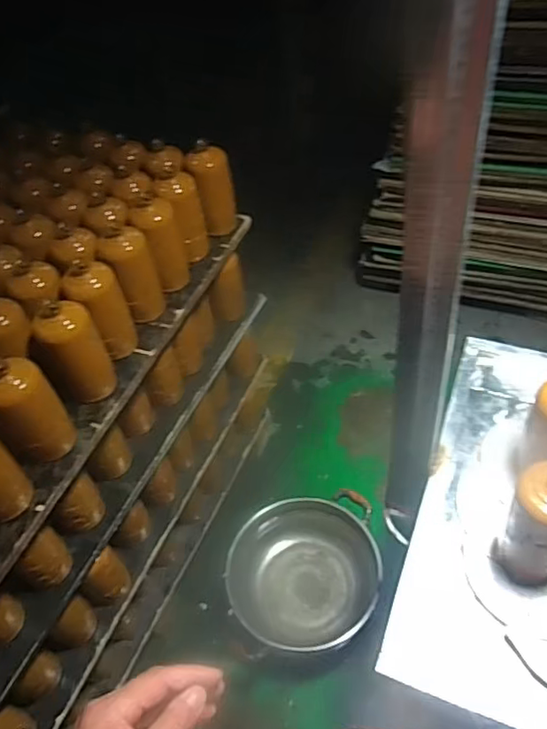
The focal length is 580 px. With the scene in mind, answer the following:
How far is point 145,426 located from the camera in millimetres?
1135

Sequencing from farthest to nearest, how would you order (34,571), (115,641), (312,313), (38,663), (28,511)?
(312,313), (115,641), (38,663), (34,571), (28,511)

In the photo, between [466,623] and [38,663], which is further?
[38,663]

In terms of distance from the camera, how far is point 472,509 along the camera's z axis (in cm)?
78.7

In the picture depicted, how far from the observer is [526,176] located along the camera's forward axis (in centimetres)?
153.1

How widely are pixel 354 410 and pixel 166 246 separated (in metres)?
0.815

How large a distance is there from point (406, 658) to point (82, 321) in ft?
2.029

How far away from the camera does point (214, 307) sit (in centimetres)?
125.2

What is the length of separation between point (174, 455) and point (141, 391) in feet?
0.724

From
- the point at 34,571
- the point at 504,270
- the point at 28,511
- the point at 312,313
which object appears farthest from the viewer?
the point at 312,313

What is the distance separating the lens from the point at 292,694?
1229 millimetres

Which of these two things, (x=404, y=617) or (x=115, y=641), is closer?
(x=404, y=617)

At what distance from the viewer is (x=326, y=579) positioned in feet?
4.304

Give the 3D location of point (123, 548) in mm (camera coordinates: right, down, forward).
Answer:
(-295, 362, 1149)

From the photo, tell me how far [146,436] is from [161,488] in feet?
0.470

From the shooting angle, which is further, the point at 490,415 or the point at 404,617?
the point at 490,415

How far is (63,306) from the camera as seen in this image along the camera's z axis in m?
0.834

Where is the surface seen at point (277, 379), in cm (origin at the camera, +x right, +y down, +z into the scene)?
(1.2, 4.7, 178.0)

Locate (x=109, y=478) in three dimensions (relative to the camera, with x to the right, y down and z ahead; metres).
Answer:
(-0.294, 0.204, 1.045)

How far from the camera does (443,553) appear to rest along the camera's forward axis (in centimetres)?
75.2

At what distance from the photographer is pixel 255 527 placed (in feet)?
4.349

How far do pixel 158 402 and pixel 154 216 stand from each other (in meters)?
0.368

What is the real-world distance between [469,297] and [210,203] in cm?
103.9
